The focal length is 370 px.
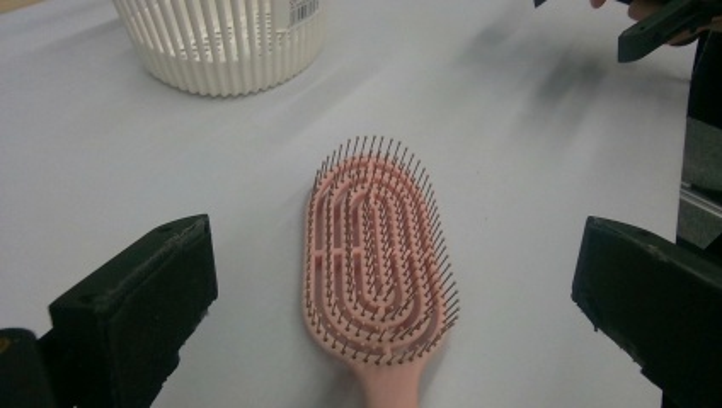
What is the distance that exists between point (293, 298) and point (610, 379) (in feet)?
0.532

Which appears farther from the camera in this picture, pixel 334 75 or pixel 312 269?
pixel 334 75

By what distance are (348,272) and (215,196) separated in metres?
0.094

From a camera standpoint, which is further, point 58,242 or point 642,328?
point 58,242

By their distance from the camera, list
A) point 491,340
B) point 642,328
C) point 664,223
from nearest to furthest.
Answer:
point 642,328, point 491,340, point 664,223

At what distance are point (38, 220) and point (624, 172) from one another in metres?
0.376

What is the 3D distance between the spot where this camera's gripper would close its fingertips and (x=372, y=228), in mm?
91

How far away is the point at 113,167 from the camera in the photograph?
21.8 cm

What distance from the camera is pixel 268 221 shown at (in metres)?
0.211

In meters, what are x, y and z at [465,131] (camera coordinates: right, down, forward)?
(0.079, -0.055, 0.281)

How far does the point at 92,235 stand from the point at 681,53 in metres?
0.560

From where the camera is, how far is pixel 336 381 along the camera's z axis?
0.542 ft

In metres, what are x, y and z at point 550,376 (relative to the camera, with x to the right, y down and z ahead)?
(0.092, 0.084, 0.179)

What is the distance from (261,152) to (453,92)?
0.552ft

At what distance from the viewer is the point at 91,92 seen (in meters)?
0.252

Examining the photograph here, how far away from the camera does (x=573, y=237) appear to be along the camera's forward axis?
9.14 inches

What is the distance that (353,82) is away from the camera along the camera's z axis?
299mm

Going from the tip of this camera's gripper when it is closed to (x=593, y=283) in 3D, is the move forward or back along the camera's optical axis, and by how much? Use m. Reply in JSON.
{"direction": "back", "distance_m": 0.031}

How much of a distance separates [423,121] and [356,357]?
0.614 feet

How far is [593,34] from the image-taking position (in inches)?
15.78

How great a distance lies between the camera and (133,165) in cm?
22.1

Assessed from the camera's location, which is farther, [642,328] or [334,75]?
[334,75]

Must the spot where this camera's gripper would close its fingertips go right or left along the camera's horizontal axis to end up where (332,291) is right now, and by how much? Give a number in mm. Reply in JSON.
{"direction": "left", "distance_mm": 23}

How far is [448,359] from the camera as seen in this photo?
0.582 ft

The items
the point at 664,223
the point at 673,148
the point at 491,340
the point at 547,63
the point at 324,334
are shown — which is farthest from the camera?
the point at 547,63

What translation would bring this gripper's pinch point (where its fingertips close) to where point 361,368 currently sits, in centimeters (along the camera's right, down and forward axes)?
(-0.9, 5.9, 3.6)

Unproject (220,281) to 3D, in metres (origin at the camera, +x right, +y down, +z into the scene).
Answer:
(-0.071, 0.039, 0.186)
